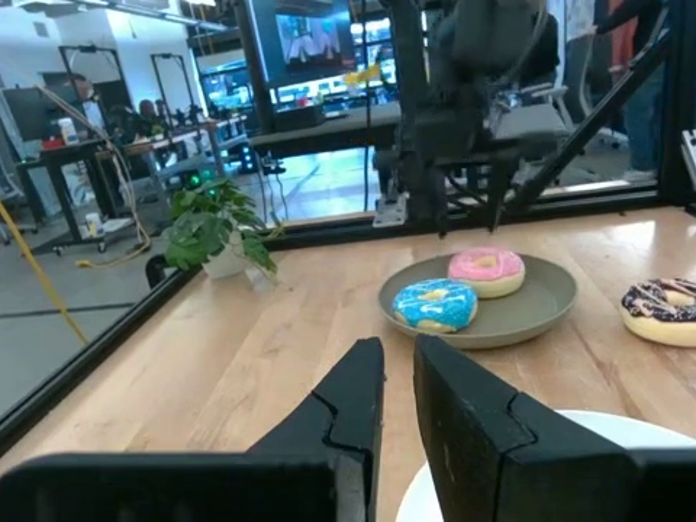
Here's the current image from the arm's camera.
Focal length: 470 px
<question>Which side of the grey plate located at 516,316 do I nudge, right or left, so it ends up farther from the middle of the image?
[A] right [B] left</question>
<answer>[B] left</answer>
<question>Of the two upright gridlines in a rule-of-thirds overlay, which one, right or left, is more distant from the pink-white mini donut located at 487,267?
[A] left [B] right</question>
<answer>[A] left</answer>
